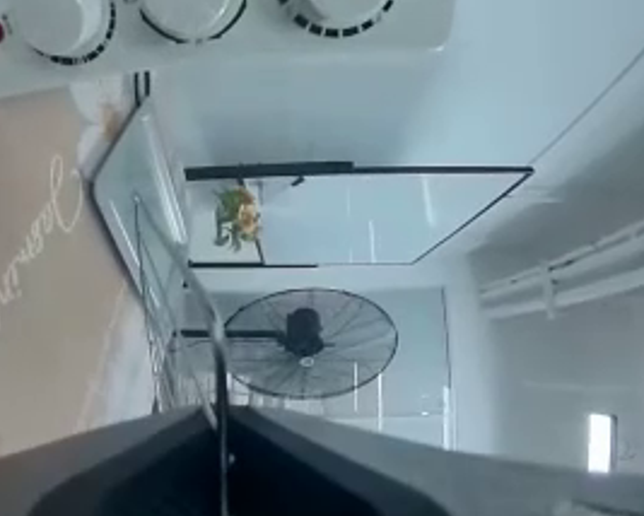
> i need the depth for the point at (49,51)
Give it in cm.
The point at (49,51) sits about 11.4 cm away.
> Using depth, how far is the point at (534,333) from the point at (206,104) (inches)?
About 133.1 in apart.
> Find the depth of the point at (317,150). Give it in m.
The camera is 1.466 m from the point at (317,150).
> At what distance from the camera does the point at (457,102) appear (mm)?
It's about 1220 mm away.
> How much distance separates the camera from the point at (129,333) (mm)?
The point at (129,333) sits about 393 mm away.
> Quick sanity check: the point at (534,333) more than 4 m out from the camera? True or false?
false
